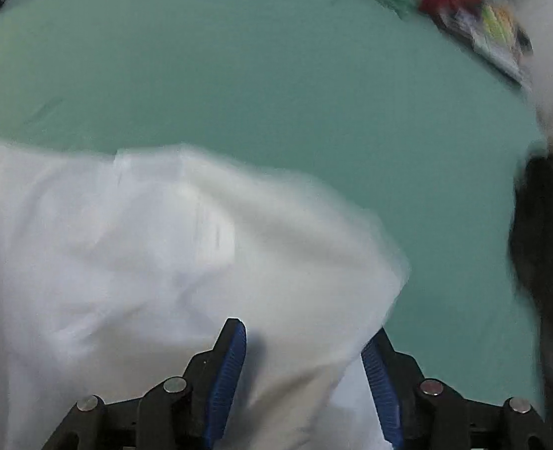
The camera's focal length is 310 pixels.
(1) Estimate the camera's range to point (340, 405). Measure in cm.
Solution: ~13.0 centimeters.
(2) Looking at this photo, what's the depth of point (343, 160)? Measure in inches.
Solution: ~8.7 inches.
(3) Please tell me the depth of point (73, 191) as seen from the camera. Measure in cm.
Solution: ~14.9 centimeters.
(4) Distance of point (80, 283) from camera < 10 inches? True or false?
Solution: True.
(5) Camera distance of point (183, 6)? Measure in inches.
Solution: ~11.5 inches.
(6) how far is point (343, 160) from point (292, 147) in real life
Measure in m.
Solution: ~0.040 meters.
